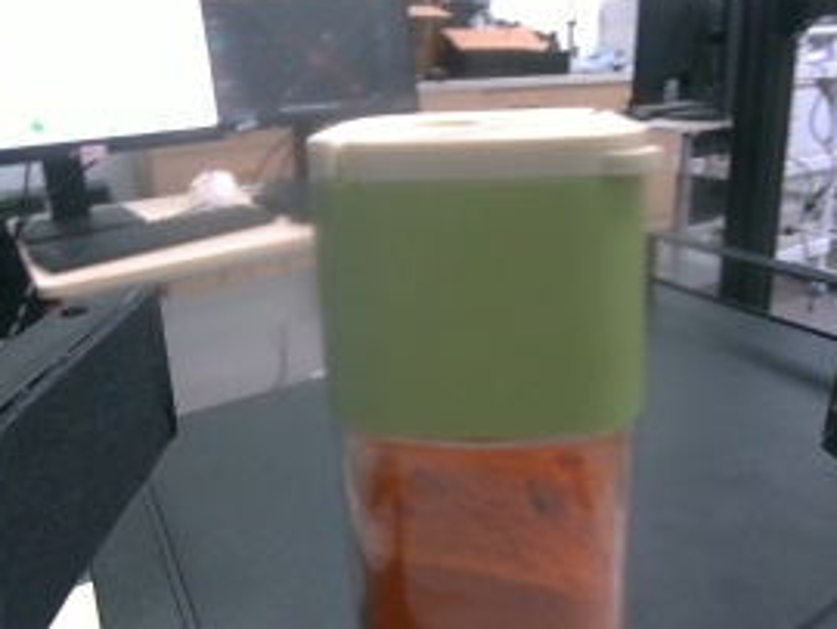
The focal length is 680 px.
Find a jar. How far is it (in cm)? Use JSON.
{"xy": [482, 351], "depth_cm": 11.5}
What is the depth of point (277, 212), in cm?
140.8
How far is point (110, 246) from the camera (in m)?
1.198
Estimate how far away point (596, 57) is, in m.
3.411
